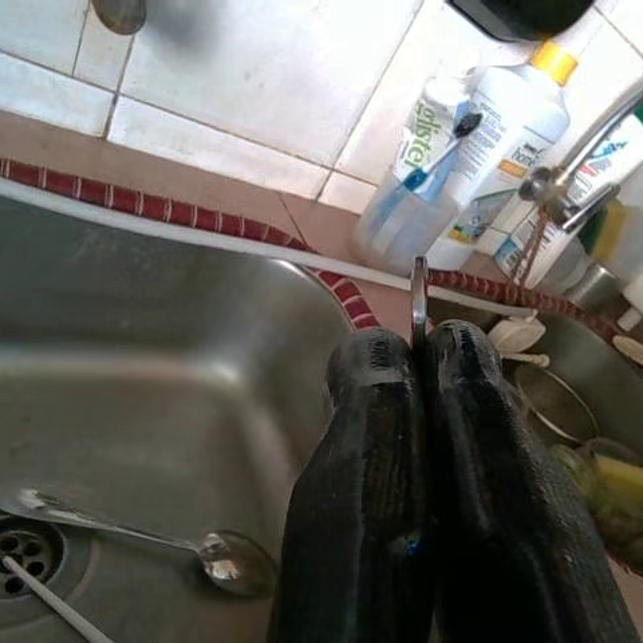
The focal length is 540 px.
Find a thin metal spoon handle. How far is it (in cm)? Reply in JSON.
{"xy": [28, 503], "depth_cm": 33.2}
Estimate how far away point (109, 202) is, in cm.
34.2
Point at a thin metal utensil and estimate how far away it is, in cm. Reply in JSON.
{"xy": [60, 606], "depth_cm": 30.2}
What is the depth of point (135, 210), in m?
0.352
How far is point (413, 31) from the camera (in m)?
0.437
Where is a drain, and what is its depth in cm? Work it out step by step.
Location: (31, 543)
Edges: (13, 517), (13, 598)
Size in the image = 598 - 517 = 81 px
Physical size: about 4.6 cm
Distance = focal length * physical size / size in the image = 540 * 4.6 / 81 = 30.7 cm
